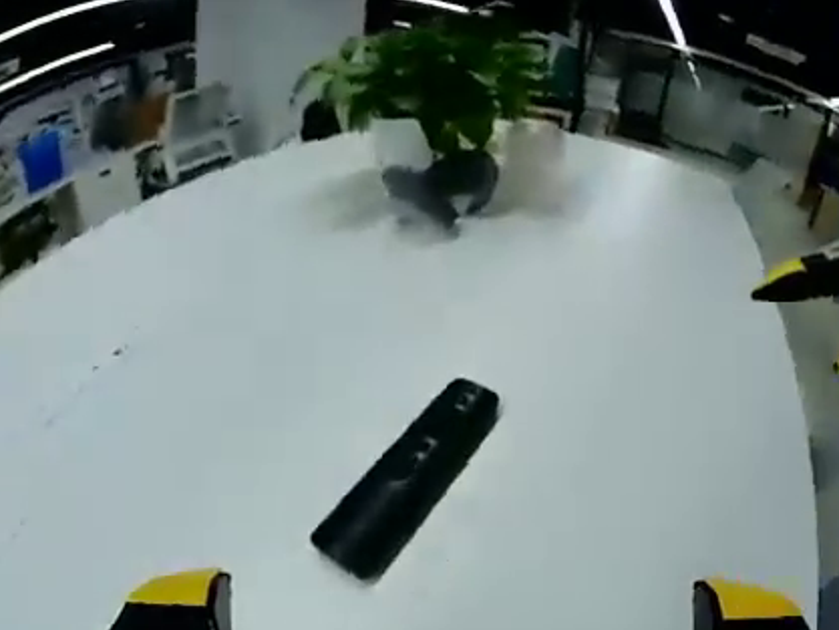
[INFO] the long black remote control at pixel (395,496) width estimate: 42 mm.
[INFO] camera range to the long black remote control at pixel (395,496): 223 mm.
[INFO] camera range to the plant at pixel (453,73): 452 mm.
